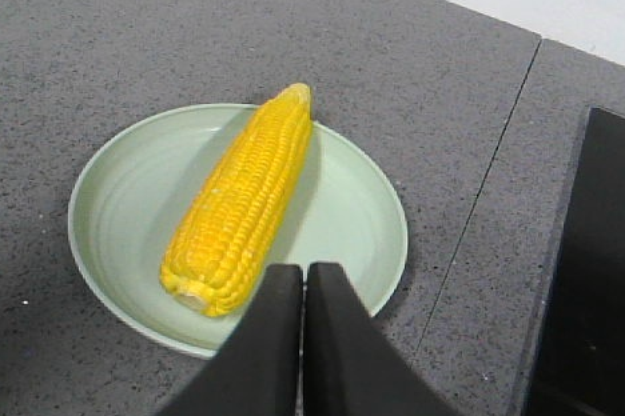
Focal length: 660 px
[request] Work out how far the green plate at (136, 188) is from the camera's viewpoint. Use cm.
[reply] Approx. 40.5 cm
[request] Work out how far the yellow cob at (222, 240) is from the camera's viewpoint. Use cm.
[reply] Approx. 34.0 cm
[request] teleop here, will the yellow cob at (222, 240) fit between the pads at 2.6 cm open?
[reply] Nope
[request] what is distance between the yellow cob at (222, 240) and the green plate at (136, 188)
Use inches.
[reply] Approx. 3.6 in
